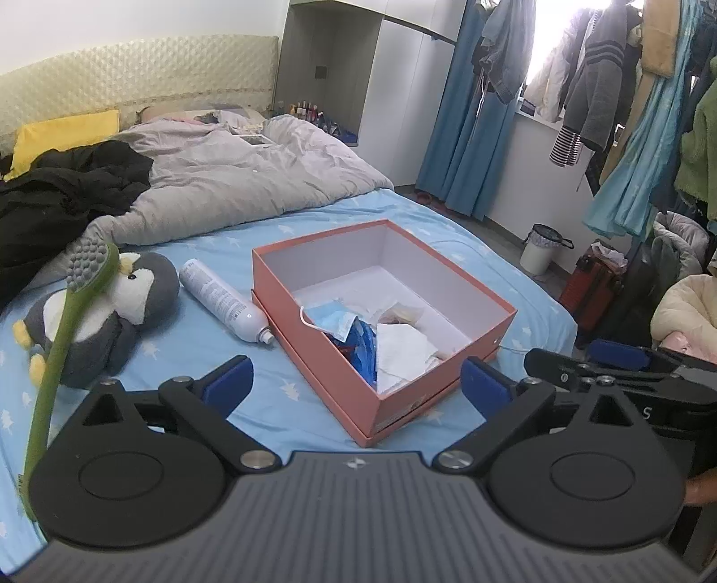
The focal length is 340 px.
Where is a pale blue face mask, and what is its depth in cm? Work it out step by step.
Position in the image: (332, 318)
Opposite edges: (311, 307), (351, 326)
Size in the image = √((351 - 311)² + (326 - 307)²) = 44 px
Actual size ≈ 6.7 cm
Depth = focal length × actual size / size in the image = 340 × 6.7 / 44 = 51.8 cm
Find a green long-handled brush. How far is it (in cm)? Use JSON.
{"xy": [93, 266], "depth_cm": 38.4}
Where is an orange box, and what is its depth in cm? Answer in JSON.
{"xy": [367, 264], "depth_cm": 74.0}
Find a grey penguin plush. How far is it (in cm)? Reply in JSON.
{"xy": [143, 292], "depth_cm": 45.1}
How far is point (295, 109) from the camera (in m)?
1.97
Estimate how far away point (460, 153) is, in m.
2.28
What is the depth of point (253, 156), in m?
1.01
